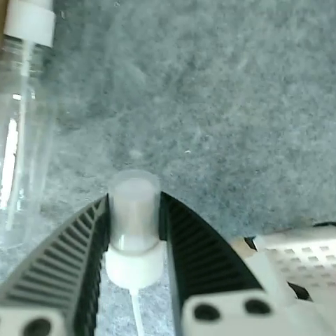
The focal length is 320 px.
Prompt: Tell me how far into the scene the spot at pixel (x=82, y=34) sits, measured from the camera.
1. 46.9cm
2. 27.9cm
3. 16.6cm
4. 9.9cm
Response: 3

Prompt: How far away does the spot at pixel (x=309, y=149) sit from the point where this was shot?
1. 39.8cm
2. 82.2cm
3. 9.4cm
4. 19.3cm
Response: 4

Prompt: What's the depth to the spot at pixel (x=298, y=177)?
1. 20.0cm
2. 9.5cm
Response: 1

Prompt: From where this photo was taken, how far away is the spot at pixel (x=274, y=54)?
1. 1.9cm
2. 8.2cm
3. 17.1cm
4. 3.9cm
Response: 3

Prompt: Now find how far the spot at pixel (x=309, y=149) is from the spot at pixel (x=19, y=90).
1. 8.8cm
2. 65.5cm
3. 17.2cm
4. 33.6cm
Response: 3

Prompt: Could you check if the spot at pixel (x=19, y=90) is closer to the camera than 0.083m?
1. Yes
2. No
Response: 2

